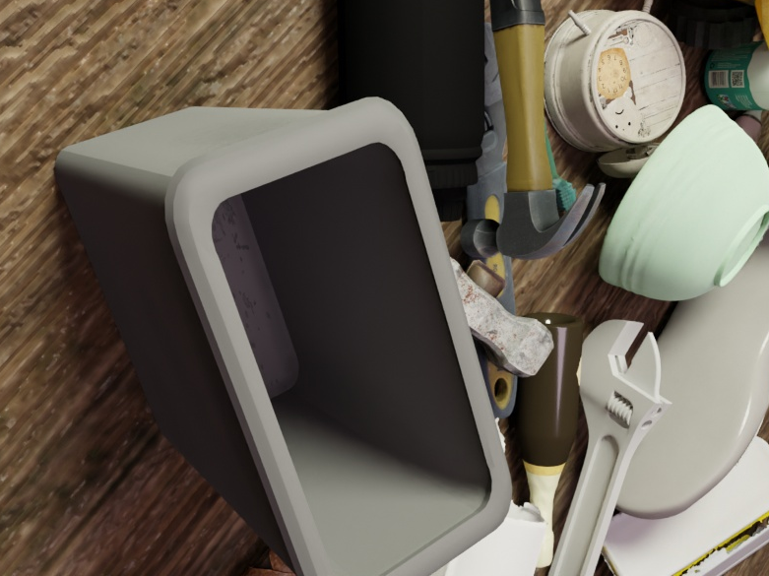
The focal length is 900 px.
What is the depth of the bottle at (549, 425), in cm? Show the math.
Edges: (573, 316), (538, 568)
True span across the view ≈ 18.4 cm
Apparent span = √((573 − 538)² + (568 − 316)²) = 254 px
Depth = focal length × true span ÷ apparent span = 900 × 18.4 ÷ 254 = 65.2 cm
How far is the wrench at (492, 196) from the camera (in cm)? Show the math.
Edges: (485, 23), (505, 418)
True span across the view ≈ 27.0 cm
Apparent span = √((505 − 485)² + (418 − 23)²) = 396 px
Depth = focal length × true span ÷ apparent span = 900 × 27.0 ÷ 396 = 61.4 cm
